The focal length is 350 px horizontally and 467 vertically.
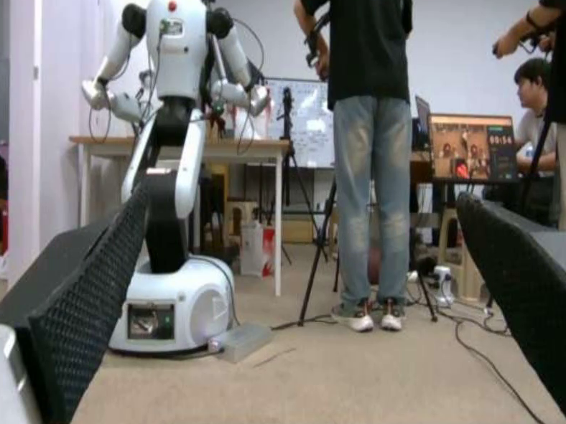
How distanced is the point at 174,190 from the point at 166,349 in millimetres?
407

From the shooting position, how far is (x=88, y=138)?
1.848 meters

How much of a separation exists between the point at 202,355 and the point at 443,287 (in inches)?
50.00

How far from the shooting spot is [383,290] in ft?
4.930

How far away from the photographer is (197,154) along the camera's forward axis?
1.330 meters

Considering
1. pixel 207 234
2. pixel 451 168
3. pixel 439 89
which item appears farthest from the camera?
pixel 439 89

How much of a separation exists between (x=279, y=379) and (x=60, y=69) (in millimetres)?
1782

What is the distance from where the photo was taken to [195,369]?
114.3 centimetres

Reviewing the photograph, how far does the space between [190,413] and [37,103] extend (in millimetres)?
1292

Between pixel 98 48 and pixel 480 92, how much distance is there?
12.853 feet

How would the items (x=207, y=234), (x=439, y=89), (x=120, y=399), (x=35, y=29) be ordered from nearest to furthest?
(x=120, y=399), (x=35, y=29), (x=207, y=234), (x=439, y=89)

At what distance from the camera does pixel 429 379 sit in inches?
43.56

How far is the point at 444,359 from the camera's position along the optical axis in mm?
1237

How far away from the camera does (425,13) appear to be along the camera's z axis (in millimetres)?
4025

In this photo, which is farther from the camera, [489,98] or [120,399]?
[489,98]

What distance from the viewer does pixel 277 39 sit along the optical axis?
400.9 centimetres

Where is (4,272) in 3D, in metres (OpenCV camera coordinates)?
(-1.699, 0.280, 2.101)

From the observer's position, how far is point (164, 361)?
3.872 ft

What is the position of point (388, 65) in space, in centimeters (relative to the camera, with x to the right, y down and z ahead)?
(43.2, -44.8, 142.1)

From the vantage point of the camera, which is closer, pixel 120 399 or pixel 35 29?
pixel 120 399

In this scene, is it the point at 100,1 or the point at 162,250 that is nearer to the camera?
the point at 162,250

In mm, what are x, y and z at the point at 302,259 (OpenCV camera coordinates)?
(163, 294, 2896)

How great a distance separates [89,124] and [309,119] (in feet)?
6.926
